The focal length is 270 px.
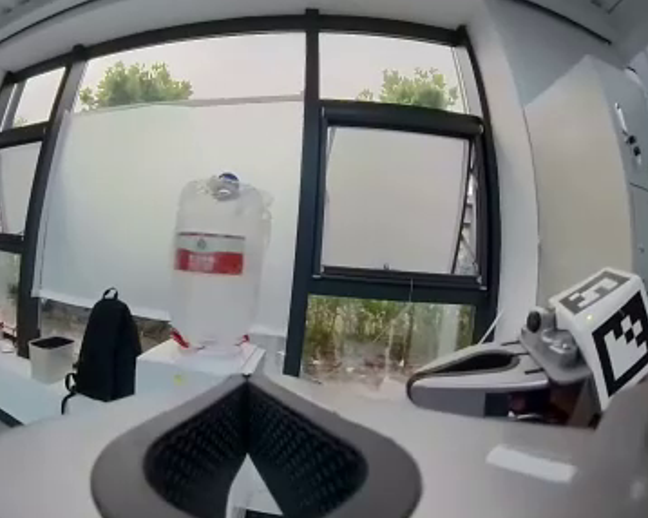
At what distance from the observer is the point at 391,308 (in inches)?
54.61

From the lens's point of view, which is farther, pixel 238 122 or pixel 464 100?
pixel 464 100

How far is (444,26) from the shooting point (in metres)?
1.390

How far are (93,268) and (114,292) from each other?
1.140 ft

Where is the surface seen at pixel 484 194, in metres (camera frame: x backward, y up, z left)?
(-1.340, 0.310, -0.820)

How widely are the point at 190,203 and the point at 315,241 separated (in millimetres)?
667

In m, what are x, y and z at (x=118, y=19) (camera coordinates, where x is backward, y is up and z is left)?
(-1.035, 1.554, 1.194)

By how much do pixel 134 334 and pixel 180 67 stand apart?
5.230 ft

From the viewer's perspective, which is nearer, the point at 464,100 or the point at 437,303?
the point at 437,303

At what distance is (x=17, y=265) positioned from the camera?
113.0 centimetres

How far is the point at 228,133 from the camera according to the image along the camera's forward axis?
1294 mm

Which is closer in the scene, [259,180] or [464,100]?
[259,180]

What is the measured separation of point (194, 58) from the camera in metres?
1.311

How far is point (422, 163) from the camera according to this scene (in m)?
1.422

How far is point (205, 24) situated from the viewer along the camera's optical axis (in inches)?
49.96

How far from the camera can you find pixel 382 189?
1.391 metres

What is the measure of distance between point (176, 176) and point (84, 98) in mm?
1082

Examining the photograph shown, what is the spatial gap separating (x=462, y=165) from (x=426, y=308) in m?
0.793

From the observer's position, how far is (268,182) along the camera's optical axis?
1.304 m

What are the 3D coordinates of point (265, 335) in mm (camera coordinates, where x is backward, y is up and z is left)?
(-1251, -369, 268)

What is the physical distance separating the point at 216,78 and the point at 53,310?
1.809m
